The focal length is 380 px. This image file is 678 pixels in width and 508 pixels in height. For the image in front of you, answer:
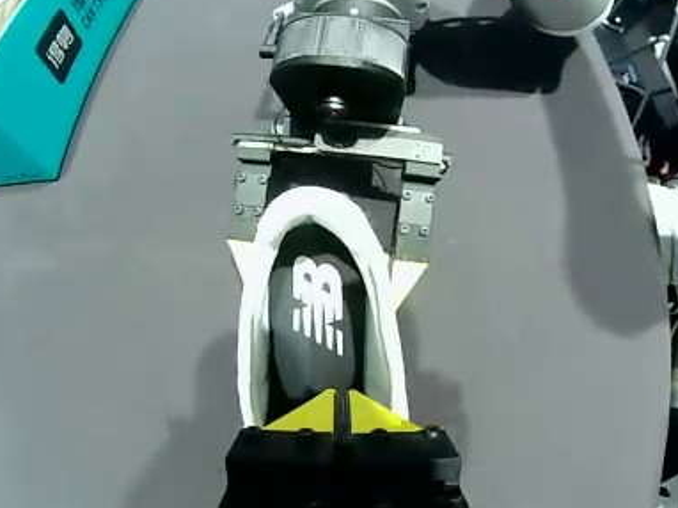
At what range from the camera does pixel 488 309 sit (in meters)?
0.269

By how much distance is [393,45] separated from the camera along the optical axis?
15.1 cm

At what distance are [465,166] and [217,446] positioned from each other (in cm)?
29.5

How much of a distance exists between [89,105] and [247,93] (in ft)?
0.569

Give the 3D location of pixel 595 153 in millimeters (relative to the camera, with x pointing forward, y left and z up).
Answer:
(313, -263, 105)

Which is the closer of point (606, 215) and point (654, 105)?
point (606, 215)

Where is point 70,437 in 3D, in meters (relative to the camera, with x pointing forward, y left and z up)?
(0.225, 0.226, -0.151)

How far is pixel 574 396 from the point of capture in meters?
0.252

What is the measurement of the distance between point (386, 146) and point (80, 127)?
11.93 inches

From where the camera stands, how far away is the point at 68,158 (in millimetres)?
284

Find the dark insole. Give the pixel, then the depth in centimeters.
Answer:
(316, 313), 22.2 centimeters

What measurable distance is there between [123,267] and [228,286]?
9.2cm

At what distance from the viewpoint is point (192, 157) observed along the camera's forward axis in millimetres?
289

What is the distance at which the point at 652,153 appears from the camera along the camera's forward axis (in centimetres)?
110.0

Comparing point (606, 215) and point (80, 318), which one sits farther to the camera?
point (606, 215)

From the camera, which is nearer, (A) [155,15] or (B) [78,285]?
(B) [78,285]

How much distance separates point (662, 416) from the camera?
24.6 cm

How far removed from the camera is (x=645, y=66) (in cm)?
116.2
